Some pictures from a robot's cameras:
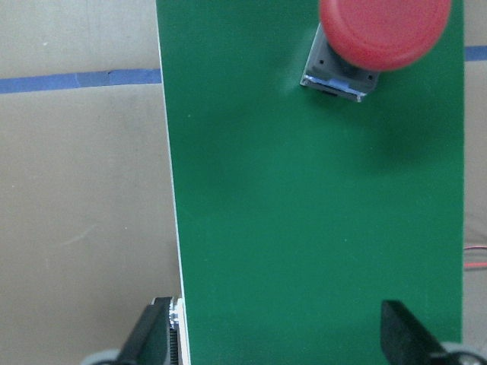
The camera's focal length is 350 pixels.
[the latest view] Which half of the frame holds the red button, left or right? right
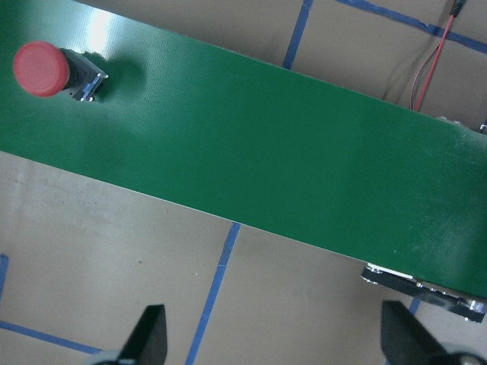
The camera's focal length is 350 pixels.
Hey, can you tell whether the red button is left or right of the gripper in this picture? left
